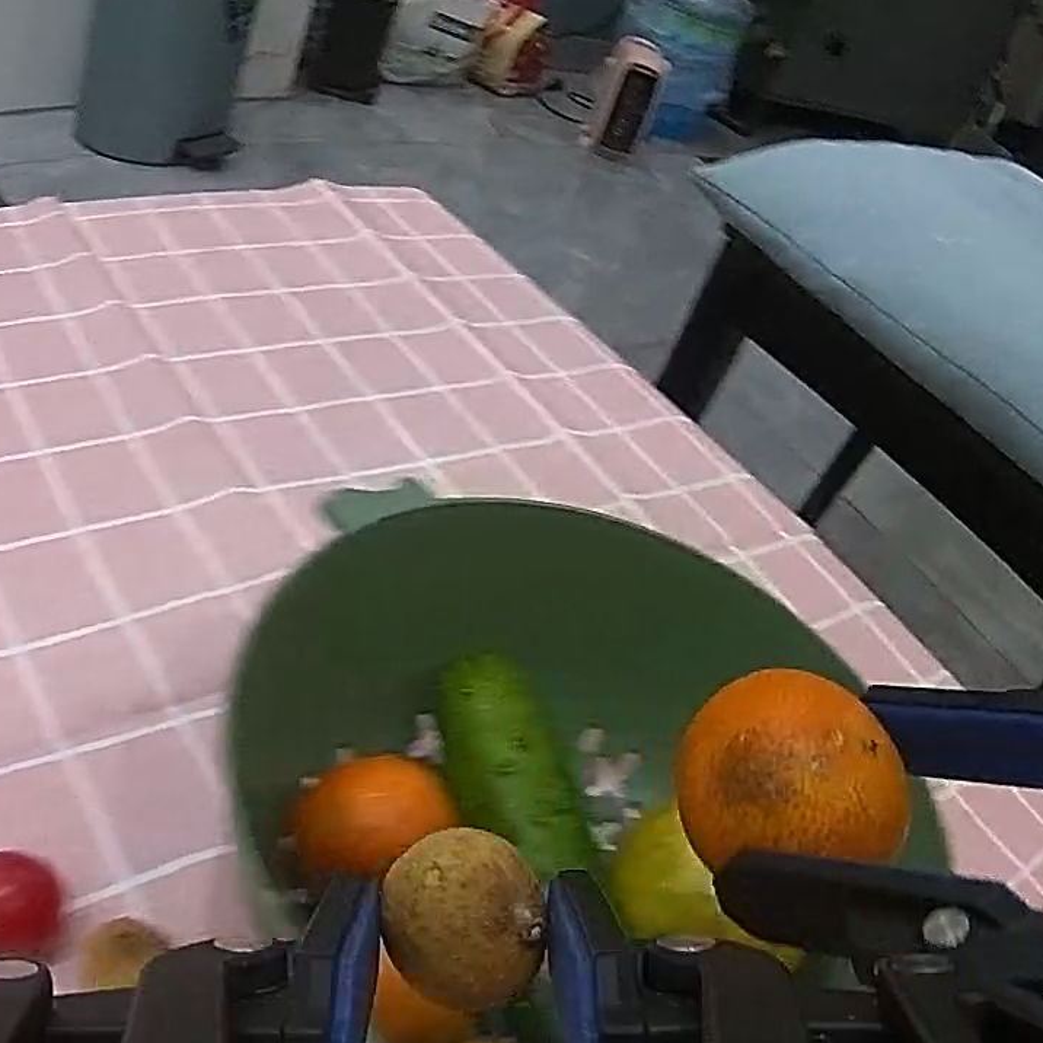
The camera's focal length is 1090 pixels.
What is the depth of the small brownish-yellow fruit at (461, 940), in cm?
17.1
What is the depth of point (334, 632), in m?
0.30
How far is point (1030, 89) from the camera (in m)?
3.13
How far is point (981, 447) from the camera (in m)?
0.60
